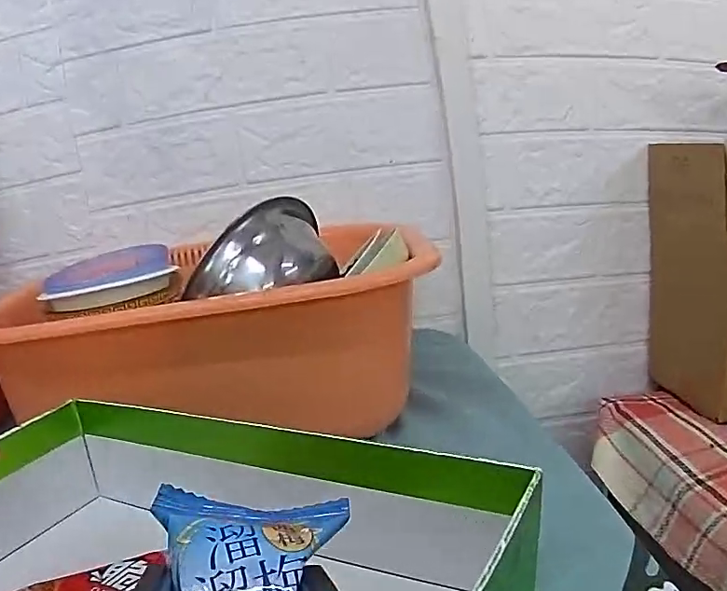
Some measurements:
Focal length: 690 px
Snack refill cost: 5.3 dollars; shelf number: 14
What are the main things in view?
Orange tub, metal bowl, lidded container, green-edged box, blue packet, red packet, brown cardboard box
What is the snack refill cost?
5.3 dollars
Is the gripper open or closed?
Its dark tips look closed around the sides of the blue packet.
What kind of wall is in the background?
It is a white wall with a brick pattern.
Roughly how far is the green box at 326,450 from the small blue plum-candy packet at 247,578 in the actual scene? Answer in mm. Roughly is fine. Format: JSON
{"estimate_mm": 186}
